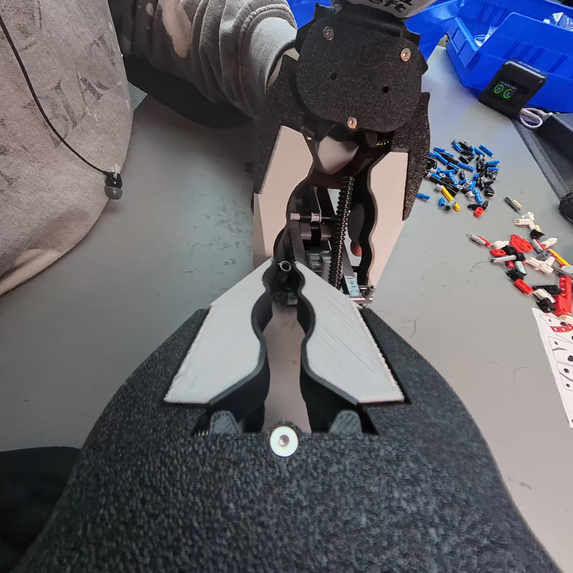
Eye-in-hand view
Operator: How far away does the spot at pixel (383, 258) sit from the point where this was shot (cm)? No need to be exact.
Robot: Roughly 16 centimeters.
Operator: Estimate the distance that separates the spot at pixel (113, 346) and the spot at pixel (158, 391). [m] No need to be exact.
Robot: Roughly 0.13 meters.
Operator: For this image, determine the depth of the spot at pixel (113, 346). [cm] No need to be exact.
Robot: Roughly 16 centimeters.
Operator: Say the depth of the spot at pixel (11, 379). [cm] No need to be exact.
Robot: Roughly 15 centimeters.
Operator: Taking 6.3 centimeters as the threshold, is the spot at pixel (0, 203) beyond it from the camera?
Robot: Yes.
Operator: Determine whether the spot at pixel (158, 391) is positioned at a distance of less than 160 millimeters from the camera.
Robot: Yes.
